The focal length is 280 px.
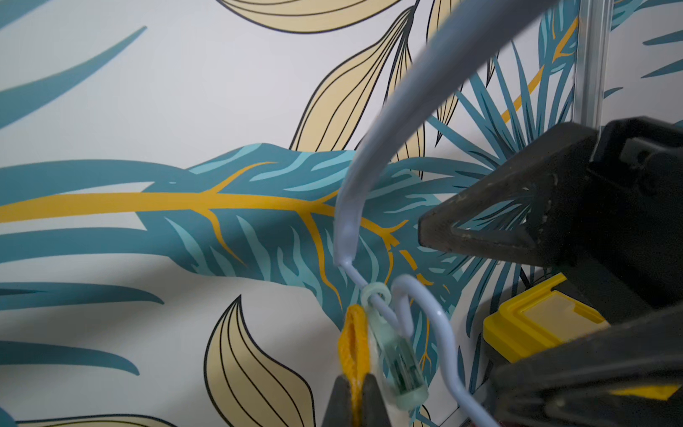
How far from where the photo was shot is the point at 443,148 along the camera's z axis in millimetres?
368

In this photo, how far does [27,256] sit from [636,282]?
0.34 m

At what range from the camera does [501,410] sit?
71 millimetres

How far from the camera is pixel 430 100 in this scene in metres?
0.06

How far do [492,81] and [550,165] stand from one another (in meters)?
0.34

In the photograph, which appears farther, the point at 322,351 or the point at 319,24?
the point at 322,351

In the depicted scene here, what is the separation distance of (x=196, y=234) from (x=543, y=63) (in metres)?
0.54

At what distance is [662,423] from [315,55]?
301 millimetres

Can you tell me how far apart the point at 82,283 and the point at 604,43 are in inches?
28.62

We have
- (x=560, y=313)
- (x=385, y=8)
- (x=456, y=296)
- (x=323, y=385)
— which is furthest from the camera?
(x=456, y=296)

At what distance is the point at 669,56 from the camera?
15.61 inches

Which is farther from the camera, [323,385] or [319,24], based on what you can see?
[323,385]

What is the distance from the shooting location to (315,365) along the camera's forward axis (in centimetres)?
32.2

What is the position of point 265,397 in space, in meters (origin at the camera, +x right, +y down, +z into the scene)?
(-0.080, 0.183, 0.296)

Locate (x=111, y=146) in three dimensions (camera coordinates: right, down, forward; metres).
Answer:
(-0.163, -0.044, 0.211)

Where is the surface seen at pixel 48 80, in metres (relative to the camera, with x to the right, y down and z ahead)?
(-0.186, -0.079, 0.193)

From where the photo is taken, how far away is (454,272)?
416 mm

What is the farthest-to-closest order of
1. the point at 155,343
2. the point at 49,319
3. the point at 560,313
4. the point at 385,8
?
the point at 560,313 → the point at 385,8 → the point at 155,343 → the point at 49,319

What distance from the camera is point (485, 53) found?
0.05 m

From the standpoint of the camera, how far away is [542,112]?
45.6 centimetres

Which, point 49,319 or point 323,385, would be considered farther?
point 323,385

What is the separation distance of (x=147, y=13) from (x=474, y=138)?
37.4 centimetres

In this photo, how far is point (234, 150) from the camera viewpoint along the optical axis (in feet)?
0.82
